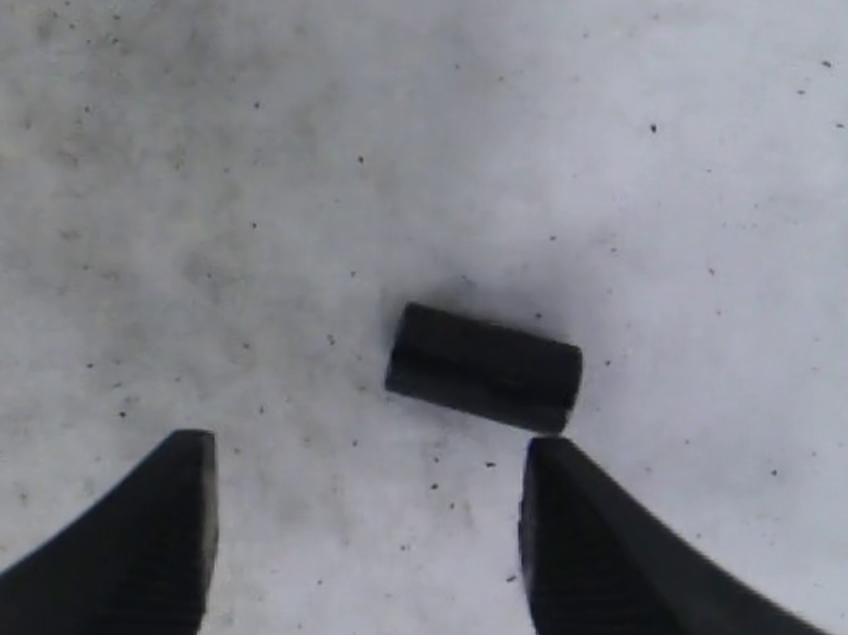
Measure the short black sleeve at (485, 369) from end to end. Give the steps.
Real span: about 3.4 cm
Endpoints: (394, 343), (576, 395)
Apparent span = sqrt((576 - 394)^2 + (395 - 343)^2) = 189 px
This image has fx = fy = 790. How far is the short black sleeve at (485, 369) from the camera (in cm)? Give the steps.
Depth = focal length * real span / apparent span = 790 * 3.4 / 189 = 14.2 cm
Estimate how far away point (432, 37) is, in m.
0.153
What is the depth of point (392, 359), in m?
0.150
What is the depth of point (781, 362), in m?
0.156
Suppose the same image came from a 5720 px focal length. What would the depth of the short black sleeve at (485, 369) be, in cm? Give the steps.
Depth = focal length * real span / apparent span = 5720 * 3.4 / 189 = 102.9 cm
